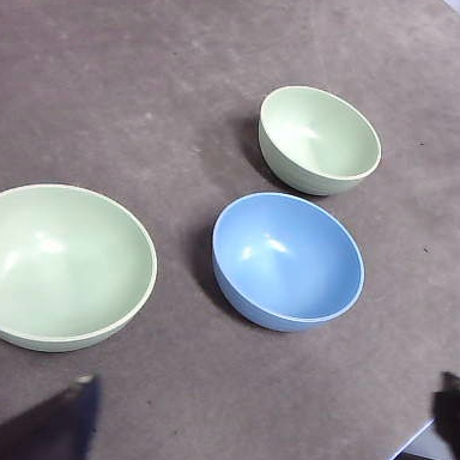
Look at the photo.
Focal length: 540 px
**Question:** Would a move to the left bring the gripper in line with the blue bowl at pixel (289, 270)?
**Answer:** No.

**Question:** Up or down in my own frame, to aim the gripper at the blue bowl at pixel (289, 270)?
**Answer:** The gripper should go down.

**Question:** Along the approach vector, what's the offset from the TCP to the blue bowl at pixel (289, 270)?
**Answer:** That'd be 37.4 cm.

